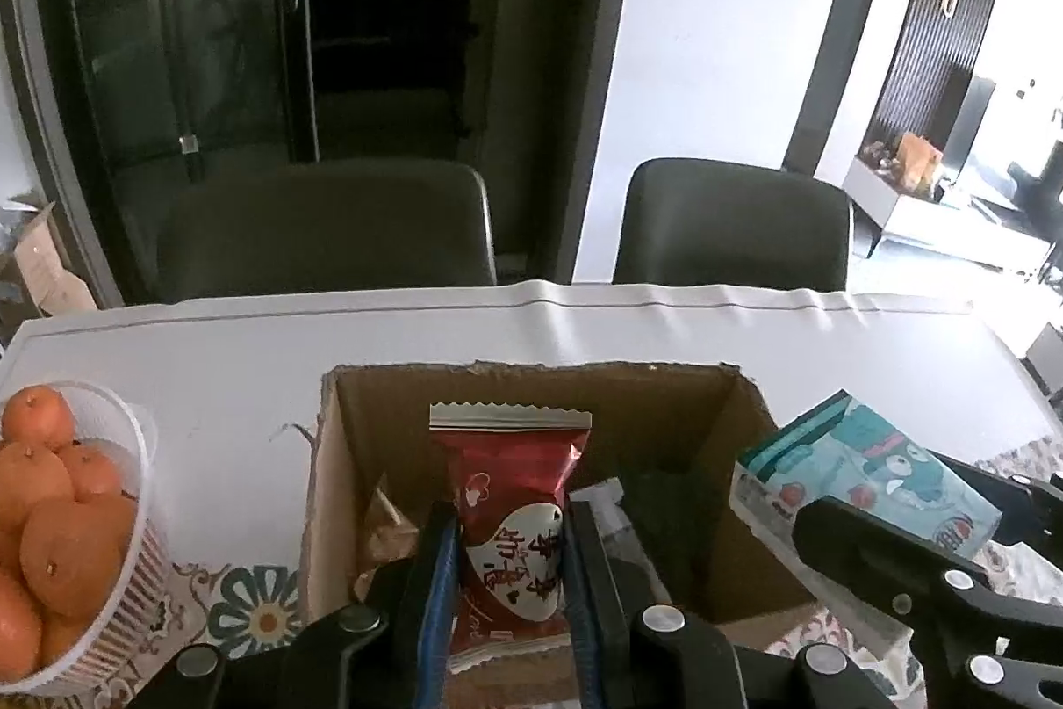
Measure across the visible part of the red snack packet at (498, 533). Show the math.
Real size ~ 5.0 cm
Edge pixels: (489, 625), (511, 406)
Size in the image = sqrt((511 - 489)**2 + (625 - 406)**2) = 220 px
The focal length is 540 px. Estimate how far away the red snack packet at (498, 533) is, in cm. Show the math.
Distance = focal length * real size / size in the image = 540 * 5.0 / 220 = 12.3 cm
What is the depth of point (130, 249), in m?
1.38
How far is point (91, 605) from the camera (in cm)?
22.2
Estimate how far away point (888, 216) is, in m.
1.99
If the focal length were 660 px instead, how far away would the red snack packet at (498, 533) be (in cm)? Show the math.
Distance = focal length * real size / size in the image = 660 * 5.0 / 220 = 15.0 cm
